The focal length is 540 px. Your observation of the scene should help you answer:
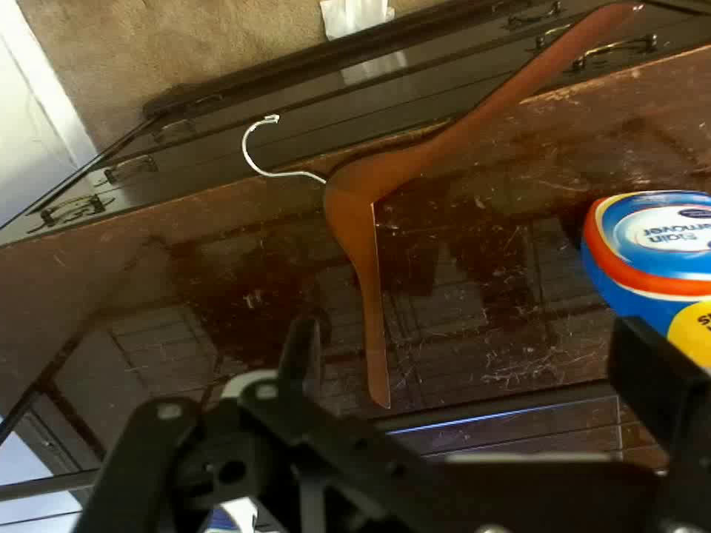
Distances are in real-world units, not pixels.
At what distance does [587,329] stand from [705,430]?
0.475m

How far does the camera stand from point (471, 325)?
1.777 ft

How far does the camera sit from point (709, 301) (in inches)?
14.03

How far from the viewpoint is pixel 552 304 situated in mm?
522

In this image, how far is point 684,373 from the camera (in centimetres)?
12.4

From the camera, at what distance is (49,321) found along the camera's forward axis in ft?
1.870

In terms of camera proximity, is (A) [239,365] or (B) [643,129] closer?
(B) [643,129]

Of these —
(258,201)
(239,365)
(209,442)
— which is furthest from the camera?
(239,365)

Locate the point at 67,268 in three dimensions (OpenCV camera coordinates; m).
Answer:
(-0.280, 0.002, 0.532)

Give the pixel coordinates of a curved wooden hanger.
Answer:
(358, 186)

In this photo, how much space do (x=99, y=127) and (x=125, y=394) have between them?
2.921ft

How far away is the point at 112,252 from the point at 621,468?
50.9 centimetres

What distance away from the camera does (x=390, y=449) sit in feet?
0.292

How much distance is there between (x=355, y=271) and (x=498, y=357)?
0.180 m

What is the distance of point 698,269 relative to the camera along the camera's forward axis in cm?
37.0

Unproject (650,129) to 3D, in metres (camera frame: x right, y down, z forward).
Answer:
(0.235, -0.110, 0.430)

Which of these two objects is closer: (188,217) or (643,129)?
(643,129)

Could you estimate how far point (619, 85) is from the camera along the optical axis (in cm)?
41.5
